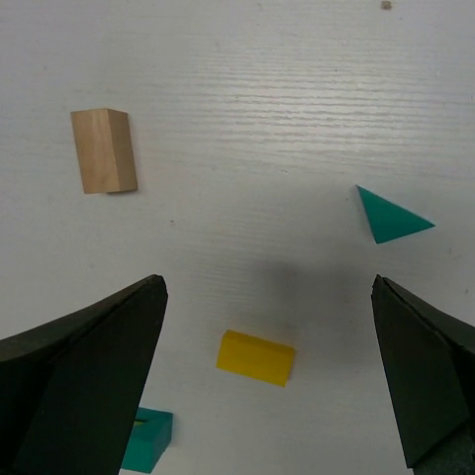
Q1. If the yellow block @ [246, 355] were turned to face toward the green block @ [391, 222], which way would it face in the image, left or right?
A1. Right

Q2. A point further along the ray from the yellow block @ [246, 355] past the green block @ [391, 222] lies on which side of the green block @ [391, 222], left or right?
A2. Right

